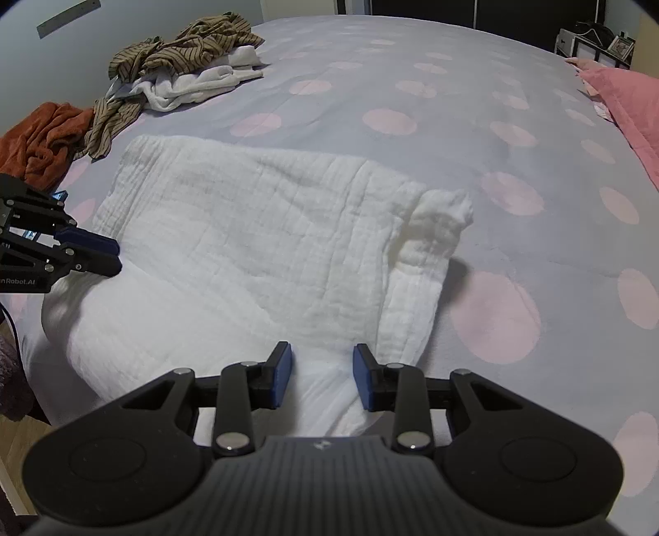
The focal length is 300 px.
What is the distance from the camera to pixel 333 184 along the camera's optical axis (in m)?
0.161

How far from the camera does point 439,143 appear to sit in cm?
31.6

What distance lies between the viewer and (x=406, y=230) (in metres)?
0.147

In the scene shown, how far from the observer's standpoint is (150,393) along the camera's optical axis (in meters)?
0.072

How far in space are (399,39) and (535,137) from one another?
0.595 meters

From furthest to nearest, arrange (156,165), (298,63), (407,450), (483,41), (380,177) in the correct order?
(483,41)
(298,63)
(156,165)
(380,177)
(407,450)

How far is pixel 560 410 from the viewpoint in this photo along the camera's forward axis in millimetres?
142

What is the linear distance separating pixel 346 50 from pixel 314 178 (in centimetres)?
66.1

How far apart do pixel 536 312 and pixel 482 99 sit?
39.8 centimetres

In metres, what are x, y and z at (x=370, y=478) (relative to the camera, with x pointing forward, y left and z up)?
(0.046, -0.008, -0.035)

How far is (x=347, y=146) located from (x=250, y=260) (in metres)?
0.218

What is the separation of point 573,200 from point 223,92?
59.6 cm

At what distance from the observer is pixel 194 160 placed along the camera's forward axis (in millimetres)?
190

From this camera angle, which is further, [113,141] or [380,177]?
[113,141]

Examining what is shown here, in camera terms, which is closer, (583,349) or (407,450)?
(407,450)

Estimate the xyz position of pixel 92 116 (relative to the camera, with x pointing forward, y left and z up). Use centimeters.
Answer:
(48.9, 55.4, 38.5)

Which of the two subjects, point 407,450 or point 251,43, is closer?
point 407,450

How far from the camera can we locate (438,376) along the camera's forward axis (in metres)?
0.170

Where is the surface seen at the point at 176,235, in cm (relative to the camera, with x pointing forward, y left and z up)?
(17.6, 9.5, 2.7)

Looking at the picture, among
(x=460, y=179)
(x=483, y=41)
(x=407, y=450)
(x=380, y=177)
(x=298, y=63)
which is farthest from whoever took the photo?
(x=483, y=41)

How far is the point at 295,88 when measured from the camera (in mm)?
453

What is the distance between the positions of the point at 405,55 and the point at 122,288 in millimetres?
721

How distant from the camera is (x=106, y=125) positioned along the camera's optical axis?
45.5cm
